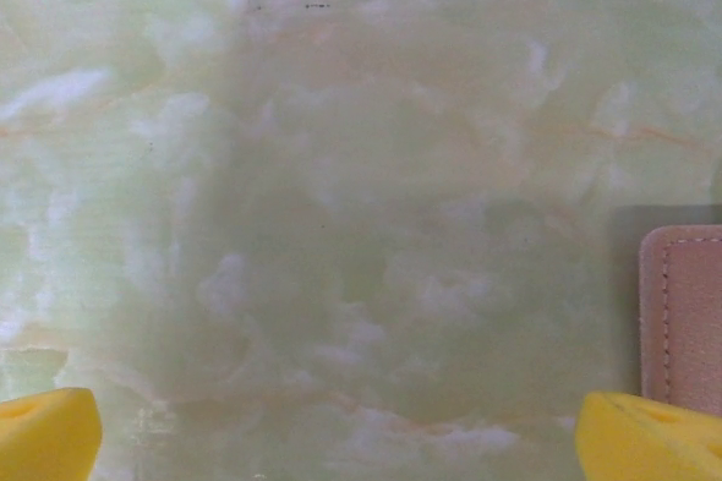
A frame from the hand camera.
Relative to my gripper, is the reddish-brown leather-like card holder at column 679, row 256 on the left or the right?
right

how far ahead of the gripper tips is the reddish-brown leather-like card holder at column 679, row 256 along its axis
approximately 0.017m

